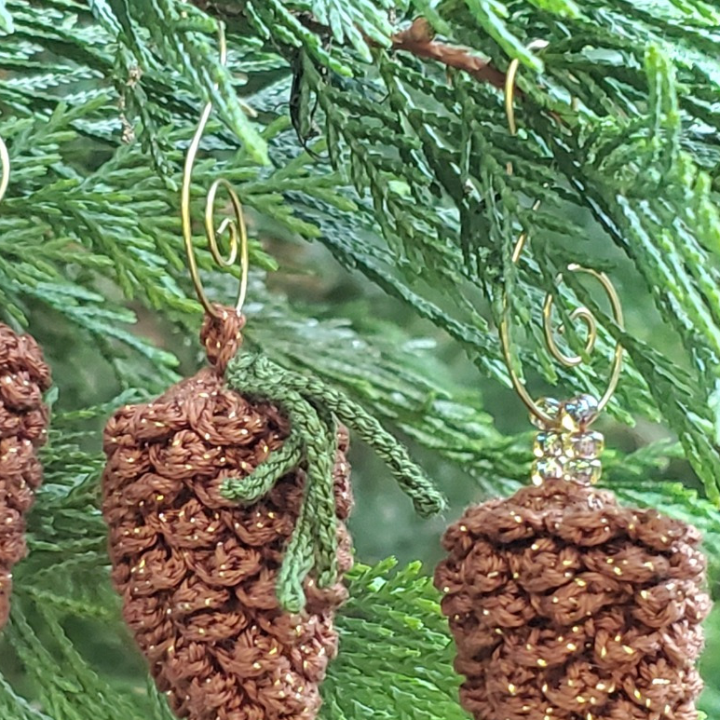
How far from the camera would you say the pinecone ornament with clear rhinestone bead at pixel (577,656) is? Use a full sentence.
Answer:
Relative to the camera, the pinecone ornament with clear rhinestone bead at pixel (577,656) sits at a depth of 22.2 cm.
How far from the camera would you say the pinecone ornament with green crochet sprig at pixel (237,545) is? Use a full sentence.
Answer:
Relative to the camera, the pinecone ornament with green crochet sprig at pixel (237,545) sits at a depth of 22.0 cm.
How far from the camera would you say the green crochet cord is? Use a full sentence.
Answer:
Relative to the camera, the green crochet cord sits at a depth of 21.7 cm.
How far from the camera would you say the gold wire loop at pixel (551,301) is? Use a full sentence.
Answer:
Relative to the camera, the gold wire loop at pixel (551,301) sits at a depth of 24.5 cm.
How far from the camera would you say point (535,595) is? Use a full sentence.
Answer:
Relative to the camera, point (535,595) sits at a depth of 22.3 cm.
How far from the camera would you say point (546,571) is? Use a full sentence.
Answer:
Relative to the camera, point (546,571) sits at a depth of 22.2 cm.
